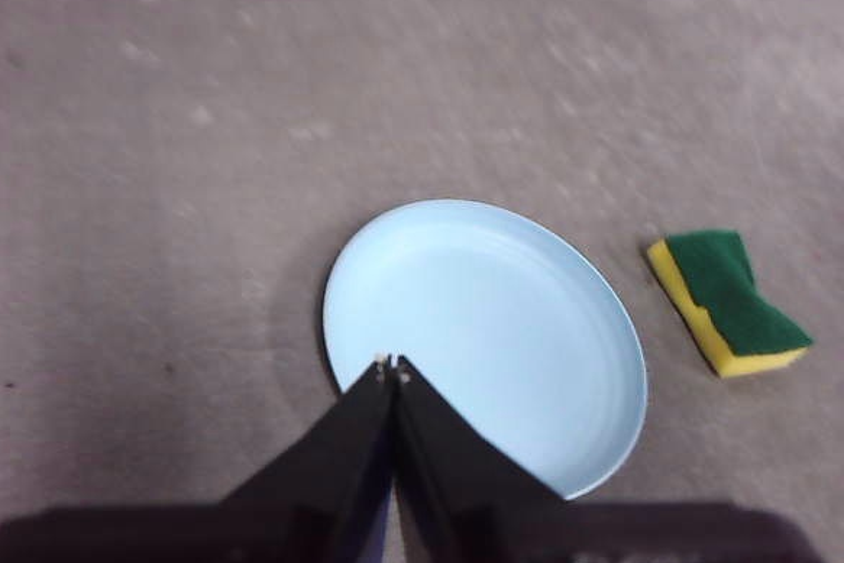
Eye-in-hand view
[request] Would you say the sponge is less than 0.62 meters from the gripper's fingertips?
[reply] yes
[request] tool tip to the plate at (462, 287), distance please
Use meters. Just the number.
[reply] 0.305
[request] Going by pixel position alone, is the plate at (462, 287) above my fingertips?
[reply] yes
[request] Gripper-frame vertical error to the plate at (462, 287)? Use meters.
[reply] down by 0.106
